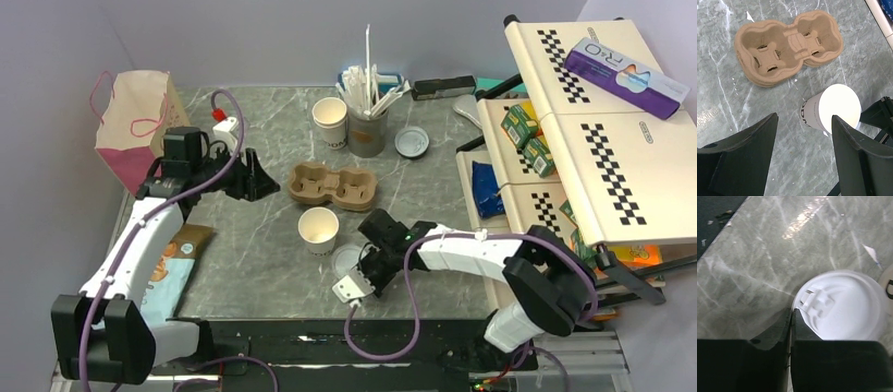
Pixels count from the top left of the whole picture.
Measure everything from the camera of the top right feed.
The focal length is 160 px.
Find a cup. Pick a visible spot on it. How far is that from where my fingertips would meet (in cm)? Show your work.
Where the fingertips would meet: pixel (804, 118), depth ≈ 14.9 cm
Cup: pixel (831, 108), depth ≈ 26.5 cm
Forward = object depth - fingertip depth = 26.5 - 14.9 = 11.6 cm
Right of the fingertips ≈ 4.1 cm
Down from the fingertips ≈ -0.2 cm
Distance = sqrt(forward^2 + right^2 + down^2) = sqrt(11.6^2 + 4.1^2 + (-0.2)^2) = 12.3 cm
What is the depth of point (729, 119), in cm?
29.1
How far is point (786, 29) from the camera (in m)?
0.293
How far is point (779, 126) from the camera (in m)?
0.332
